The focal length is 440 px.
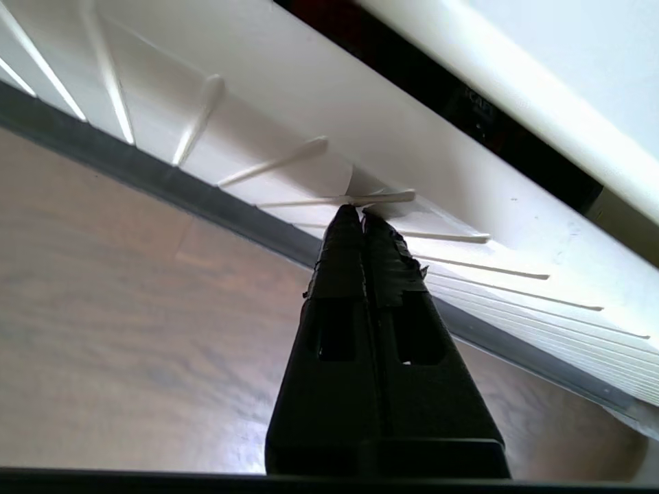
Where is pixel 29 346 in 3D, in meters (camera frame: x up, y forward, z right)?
(-0.099, 0.431, -0.299)

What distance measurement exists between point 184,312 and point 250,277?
3.23 inches

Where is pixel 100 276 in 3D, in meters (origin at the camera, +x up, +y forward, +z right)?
(-0.031, 0.451, -0.237)

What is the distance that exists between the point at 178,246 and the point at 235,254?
0.208ft

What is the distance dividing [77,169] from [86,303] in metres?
0.136

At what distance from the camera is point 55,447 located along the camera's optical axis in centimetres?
44.4

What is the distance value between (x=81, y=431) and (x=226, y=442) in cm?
15.5

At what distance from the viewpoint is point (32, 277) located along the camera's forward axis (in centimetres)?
42.9

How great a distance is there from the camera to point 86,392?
1.485 ft

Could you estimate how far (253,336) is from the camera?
515 mm

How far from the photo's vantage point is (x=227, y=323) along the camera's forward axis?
1.651 feet

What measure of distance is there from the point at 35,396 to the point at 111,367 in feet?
0.245

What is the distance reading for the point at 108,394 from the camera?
46.1 centimetres

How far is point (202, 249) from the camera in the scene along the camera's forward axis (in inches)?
19.19

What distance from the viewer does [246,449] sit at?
520 millimetres

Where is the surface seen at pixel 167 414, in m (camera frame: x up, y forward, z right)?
(-0.186, 0.484, -0.180)

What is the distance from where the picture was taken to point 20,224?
1.386 ft
